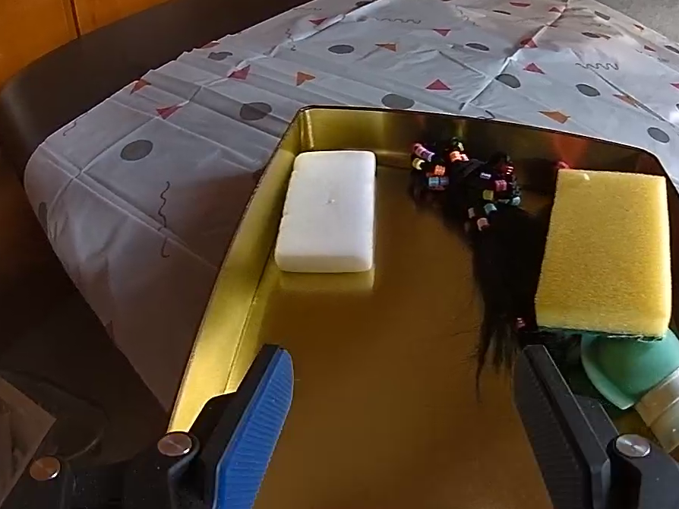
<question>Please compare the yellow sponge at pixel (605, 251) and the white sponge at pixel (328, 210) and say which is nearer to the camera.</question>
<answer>That would be the yellow sponge.</answer>
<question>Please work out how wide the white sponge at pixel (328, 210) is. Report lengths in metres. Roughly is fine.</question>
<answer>Maybe 0.06 metres.</answer>
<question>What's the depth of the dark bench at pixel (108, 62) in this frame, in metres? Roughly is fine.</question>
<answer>The dark bench at pixel (108, 62) sits about 0.49 metres away.</answer>
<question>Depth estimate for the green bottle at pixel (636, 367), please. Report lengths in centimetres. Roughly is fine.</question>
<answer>It's 21 centimetres away.</answer>
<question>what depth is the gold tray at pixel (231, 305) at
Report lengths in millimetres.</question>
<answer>The depth is 226 millimetres.</answer>
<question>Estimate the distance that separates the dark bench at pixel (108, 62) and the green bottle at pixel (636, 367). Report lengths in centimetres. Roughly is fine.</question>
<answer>Roughly 64 centimetres in a straight line.</answer>
